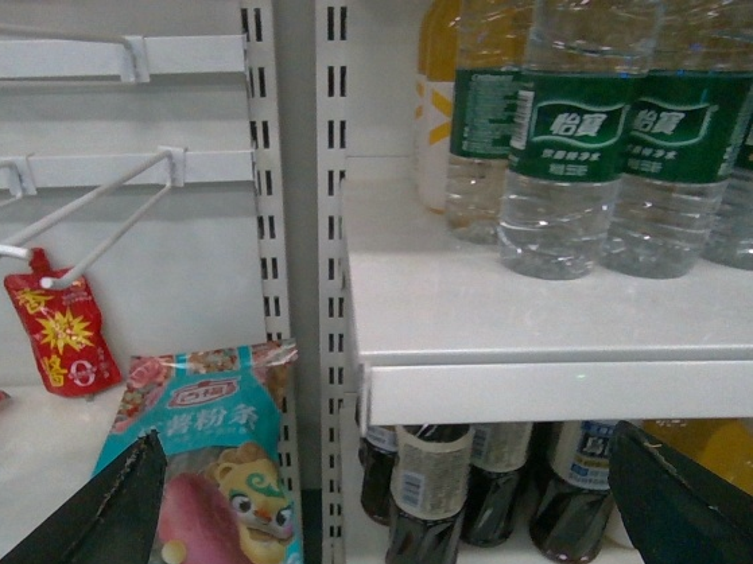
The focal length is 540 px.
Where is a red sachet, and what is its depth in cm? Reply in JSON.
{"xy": [59, 330], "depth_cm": 61.3}
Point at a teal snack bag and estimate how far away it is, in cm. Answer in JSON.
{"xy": [221, 500], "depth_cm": 44.2}
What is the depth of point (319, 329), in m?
0.66
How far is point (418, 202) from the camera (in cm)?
49.1
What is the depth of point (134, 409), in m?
0.59
